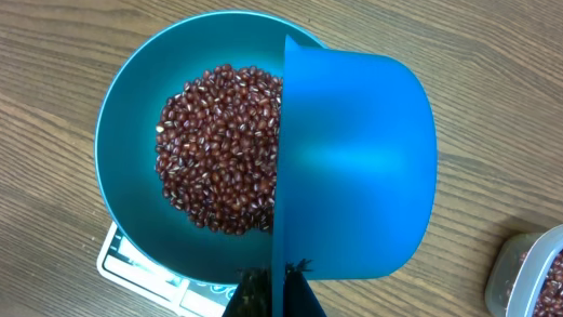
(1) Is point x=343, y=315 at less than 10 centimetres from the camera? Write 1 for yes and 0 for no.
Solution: 0
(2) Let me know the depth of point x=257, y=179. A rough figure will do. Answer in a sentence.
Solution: Its depth is about 26 centimetres.
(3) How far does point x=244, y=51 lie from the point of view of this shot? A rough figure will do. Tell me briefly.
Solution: Roughly 25 centimetres from the viewpoint.
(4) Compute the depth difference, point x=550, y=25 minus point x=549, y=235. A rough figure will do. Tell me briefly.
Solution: Close to 7 centimetres.
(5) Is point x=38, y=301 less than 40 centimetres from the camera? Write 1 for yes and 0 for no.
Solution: 1
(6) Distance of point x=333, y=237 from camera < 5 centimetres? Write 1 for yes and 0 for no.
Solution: 0
